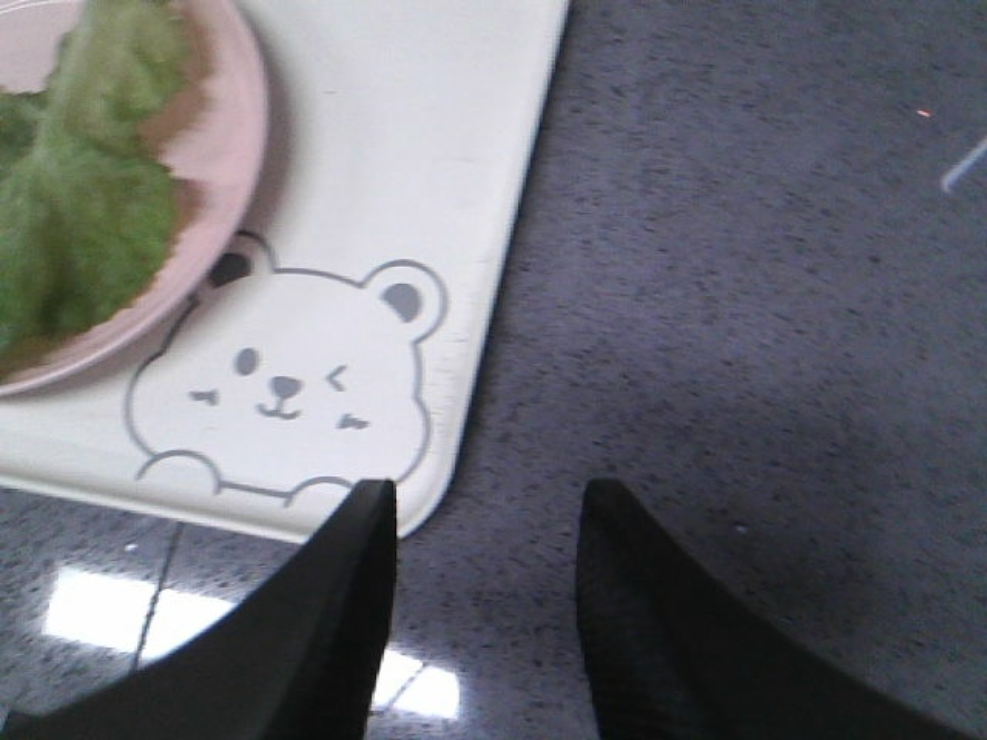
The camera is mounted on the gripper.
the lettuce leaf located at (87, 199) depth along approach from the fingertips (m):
0.186
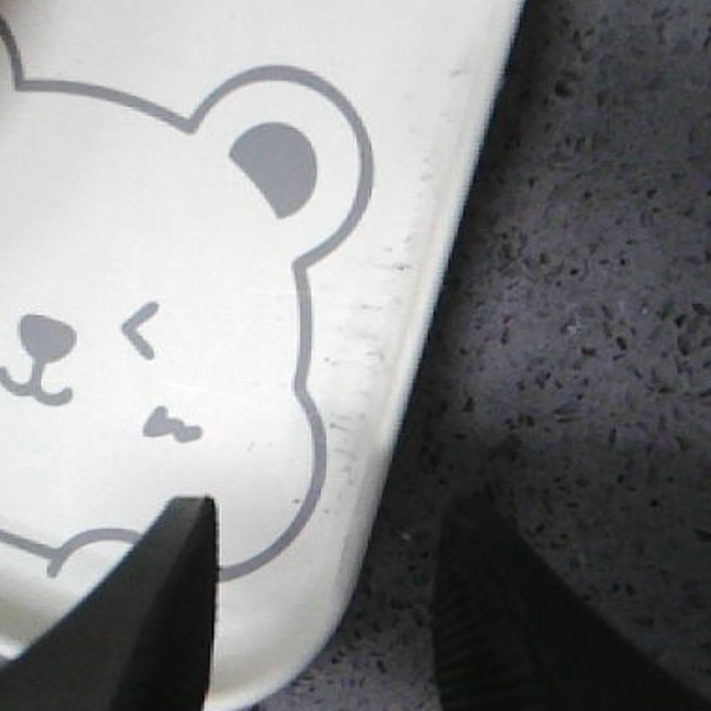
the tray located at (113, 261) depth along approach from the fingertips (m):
0.064
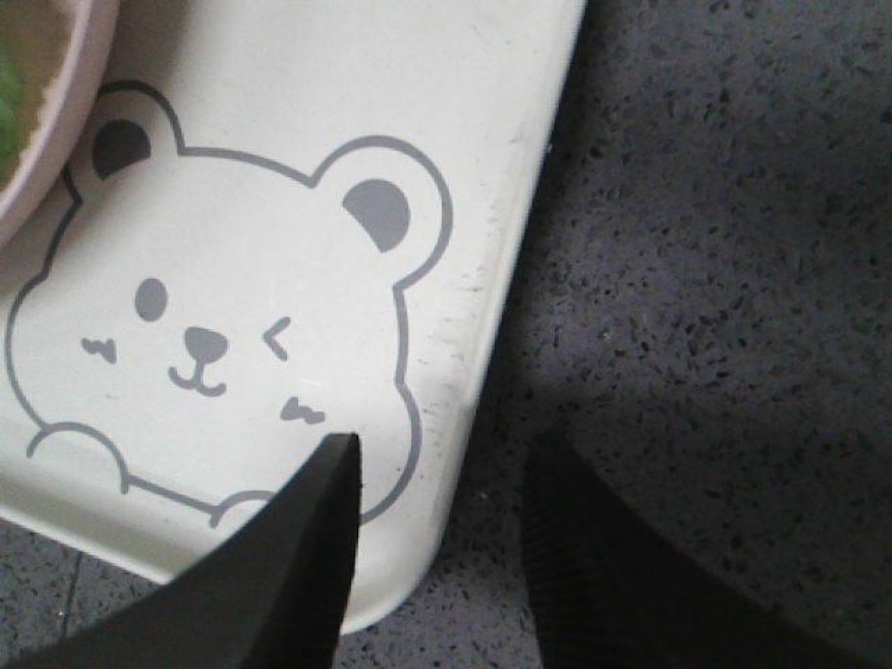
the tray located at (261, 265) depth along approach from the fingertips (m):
0.058
